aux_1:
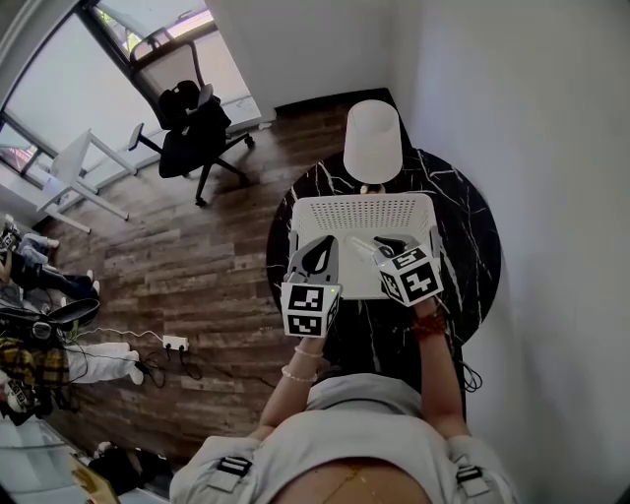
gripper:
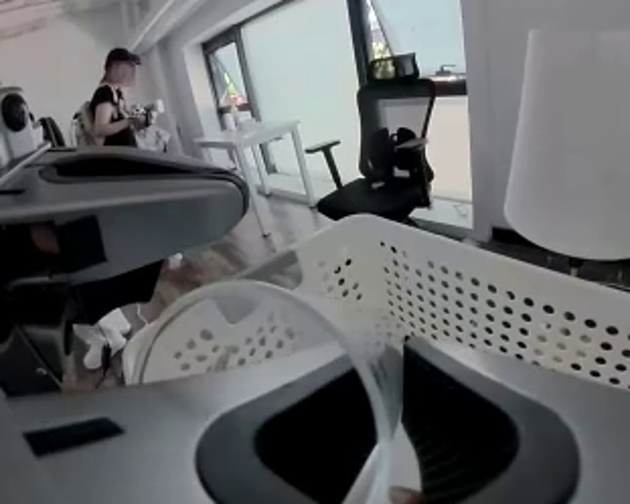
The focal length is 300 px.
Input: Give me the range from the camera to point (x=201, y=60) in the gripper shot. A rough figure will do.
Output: Roughly 3.57 m from the viewpoint.
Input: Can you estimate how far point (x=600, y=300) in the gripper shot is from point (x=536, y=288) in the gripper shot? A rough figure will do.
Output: Somewhere around 0.05 m.
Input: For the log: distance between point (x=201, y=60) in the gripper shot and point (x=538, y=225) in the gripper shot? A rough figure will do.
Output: 4.49 m
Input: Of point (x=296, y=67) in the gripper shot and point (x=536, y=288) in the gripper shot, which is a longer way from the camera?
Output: I think point (x=296, y=67) in the gripper shot.
